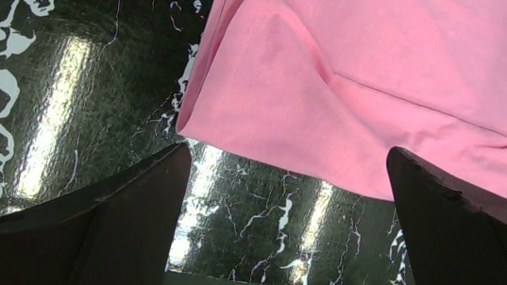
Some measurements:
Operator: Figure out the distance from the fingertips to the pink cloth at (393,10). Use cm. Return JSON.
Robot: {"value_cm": 25.4}
